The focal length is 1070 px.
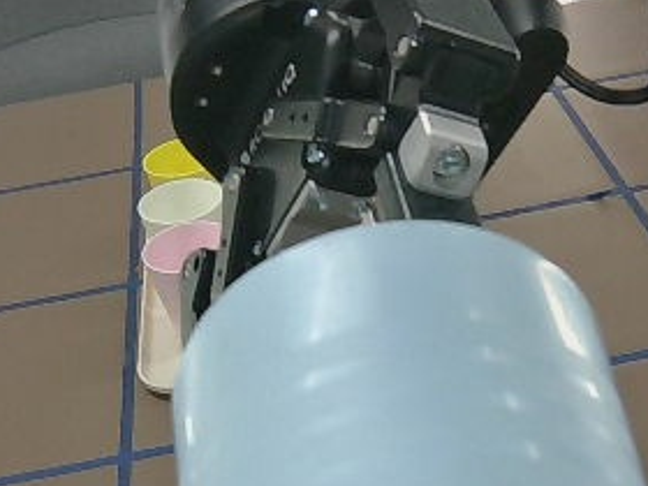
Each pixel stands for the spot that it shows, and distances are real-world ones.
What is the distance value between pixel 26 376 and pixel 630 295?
0.515 m

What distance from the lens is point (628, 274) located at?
2.977 ft

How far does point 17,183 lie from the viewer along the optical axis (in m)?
1.218

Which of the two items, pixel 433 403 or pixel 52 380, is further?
pixel 52 380

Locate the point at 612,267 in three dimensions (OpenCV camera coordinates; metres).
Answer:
(0.249, 0.021, 0.918)

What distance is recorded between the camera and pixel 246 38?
0.303 m

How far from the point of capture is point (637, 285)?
35.13 inches

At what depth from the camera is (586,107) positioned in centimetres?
116.5

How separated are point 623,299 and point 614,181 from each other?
191mm

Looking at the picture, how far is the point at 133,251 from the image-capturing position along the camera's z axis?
1061 millimetres

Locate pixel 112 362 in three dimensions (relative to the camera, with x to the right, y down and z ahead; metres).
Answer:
(-0.180, 0.102, 0.915)

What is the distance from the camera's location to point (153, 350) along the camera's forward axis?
0.919m

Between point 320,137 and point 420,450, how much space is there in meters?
0.135

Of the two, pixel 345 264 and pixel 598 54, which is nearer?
pixel 345 264

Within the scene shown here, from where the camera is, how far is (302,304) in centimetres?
15.5

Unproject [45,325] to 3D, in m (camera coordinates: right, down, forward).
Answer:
(-0.252, 0.075, 0.978)

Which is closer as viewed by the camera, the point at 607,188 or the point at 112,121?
the point at 607,188

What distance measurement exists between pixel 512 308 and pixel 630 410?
0.651m

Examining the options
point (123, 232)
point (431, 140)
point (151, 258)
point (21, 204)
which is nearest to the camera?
point (431, 140)

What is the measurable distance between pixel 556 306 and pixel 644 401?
0.650 metres

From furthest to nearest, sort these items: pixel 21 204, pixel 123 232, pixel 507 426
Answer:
pixel 21 204 → pixel 123 232 → pixel 507 426

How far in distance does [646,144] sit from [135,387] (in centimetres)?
56.6

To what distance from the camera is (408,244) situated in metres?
0.157
